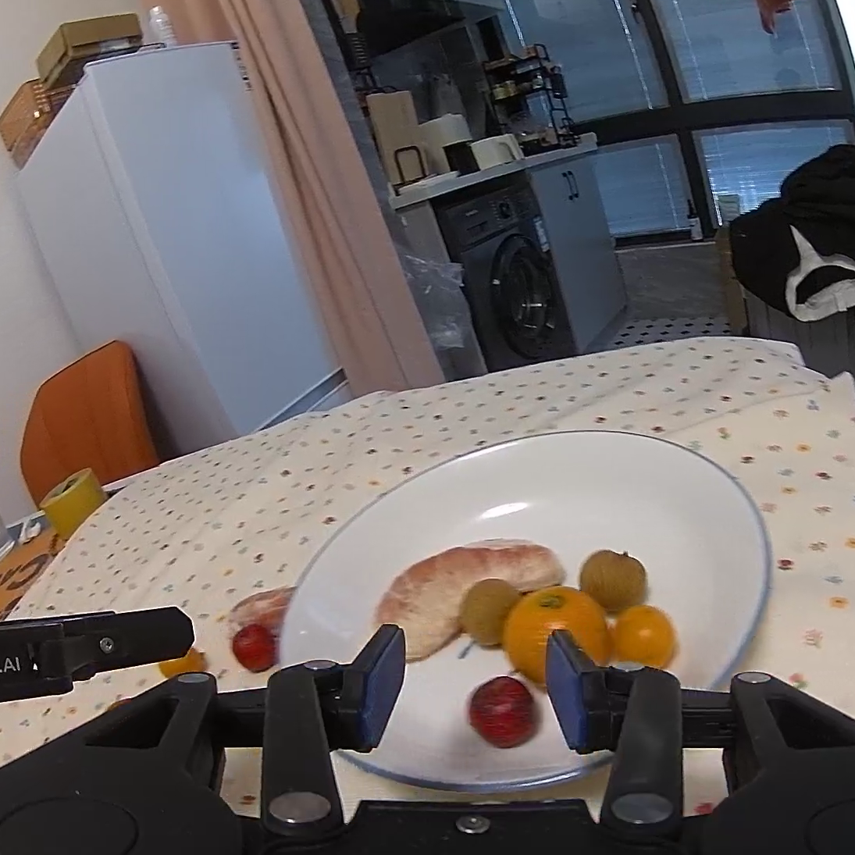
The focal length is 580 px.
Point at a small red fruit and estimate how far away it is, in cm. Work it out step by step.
Location: (501, 712)
Edge pixels: (477, 734), (531, 691)
Size in pixels = √((531 − 477)² + (734 − 691)²) = 69 px
Real size ≈ 2.4 cm
Distance from the camera = focal length × real size ÷ size in pixels = 580 × 2.4 ÷ 69 = 20.2 cm
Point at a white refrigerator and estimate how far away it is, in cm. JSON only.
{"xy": [160, 244], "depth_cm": 89.4}
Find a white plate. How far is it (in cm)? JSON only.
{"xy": [707, 486], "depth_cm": 24.4}
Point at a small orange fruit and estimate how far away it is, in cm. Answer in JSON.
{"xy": [646, 635], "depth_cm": 19.8}
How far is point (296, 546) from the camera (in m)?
0.367
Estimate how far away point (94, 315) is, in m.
1.085
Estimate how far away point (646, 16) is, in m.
1.802
